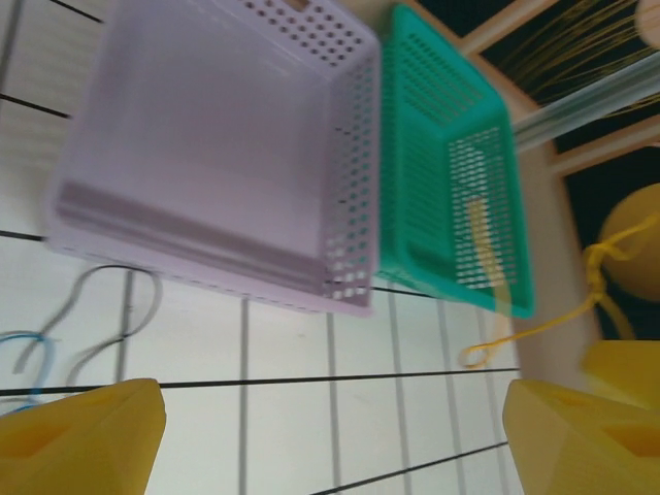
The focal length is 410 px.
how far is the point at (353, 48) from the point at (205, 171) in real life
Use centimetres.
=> 24.5 cm.
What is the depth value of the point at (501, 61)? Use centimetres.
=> 60.4 cm.
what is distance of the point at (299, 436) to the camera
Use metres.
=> 0.370 m.
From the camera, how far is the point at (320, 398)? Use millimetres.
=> 395 mm.
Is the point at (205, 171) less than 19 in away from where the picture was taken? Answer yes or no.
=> Yes.
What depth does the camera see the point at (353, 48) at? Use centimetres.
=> 48.3 cm.
